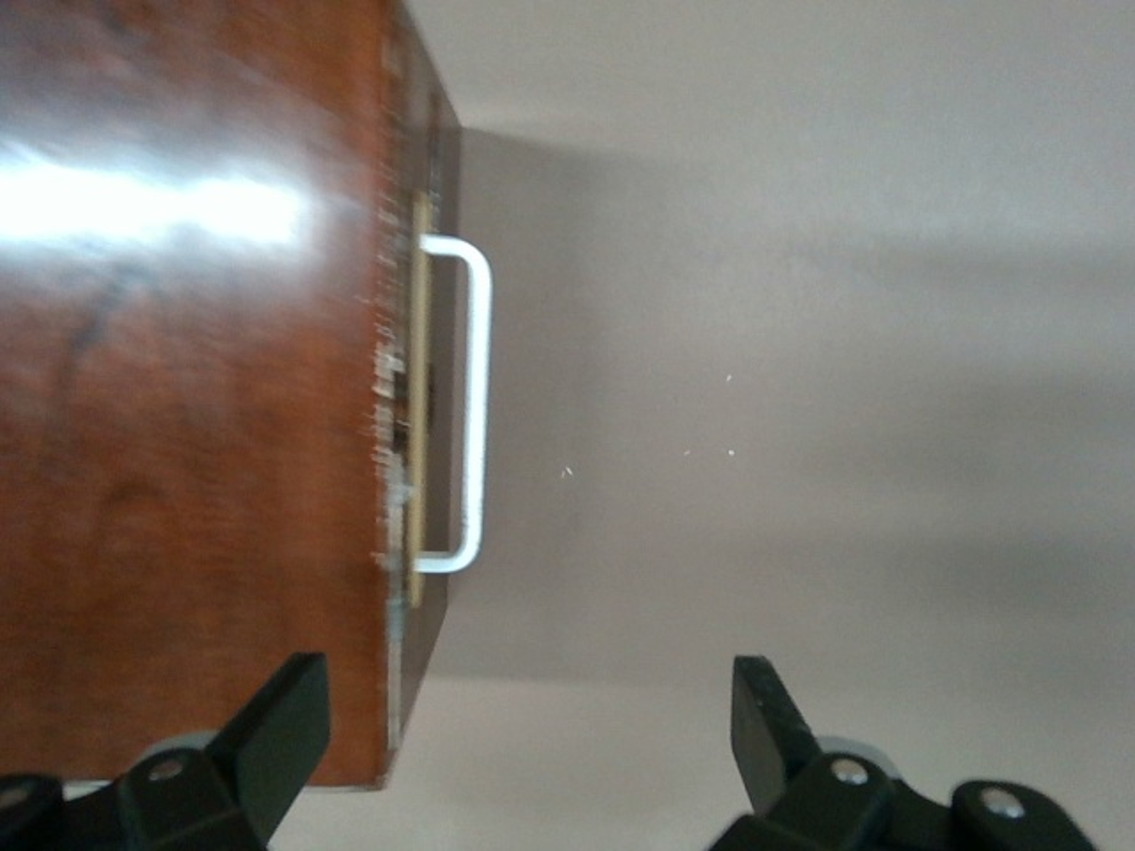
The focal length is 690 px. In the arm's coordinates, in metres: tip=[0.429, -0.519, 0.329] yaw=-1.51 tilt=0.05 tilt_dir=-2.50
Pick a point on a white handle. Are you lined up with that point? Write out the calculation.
White handle: pixel (444, 247)
Spot straight below the gripper: (546, 458)
Error right in the image ≈ -0.043 m
Error up in the image ≈ 0.130 m
Image right, in the arm's axes = (cos(yaw), sin(yaw)) = (cos(-1.51), sin(-1.51)) = (0.061, -0.998)
Image up, in the arm's axes = (-sin(yaw), cos(yaw)) = (0.998, 0.061)
Move = error right * image right + error up * image up = -0.043 * (0.061, -0.998) + 0.130 * (0.998, 0.061) = (0.127, 0.051) m
Goal = tip + move = (0.429, -0.519) + (0.127, 0.051) = (0.556, -0.468) m
Length of the move = sqrt(0.127^2 + 0.051^2) = 0.137 m
Lined up (within 0.02 m)? 0.137 >= 0.02, so no
